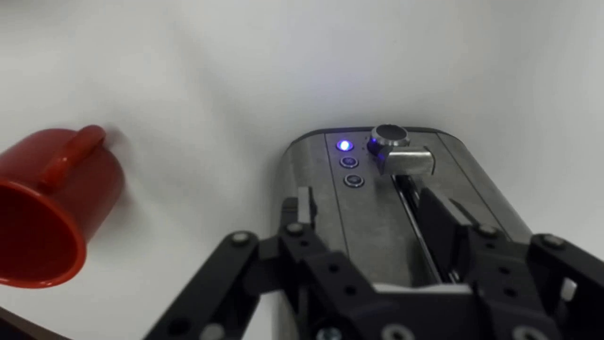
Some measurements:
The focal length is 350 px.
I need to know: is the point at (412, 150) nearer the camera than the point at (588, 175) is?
yes
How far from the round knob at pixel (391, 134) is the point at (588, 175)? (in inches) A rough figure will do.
8 in
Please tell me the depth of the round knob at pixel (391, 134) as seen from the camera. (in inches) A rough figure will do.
9 in
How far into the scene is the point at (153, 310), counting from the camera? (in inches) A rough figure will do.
15 in
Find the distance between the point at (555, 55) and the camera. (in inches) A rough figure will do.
10 in
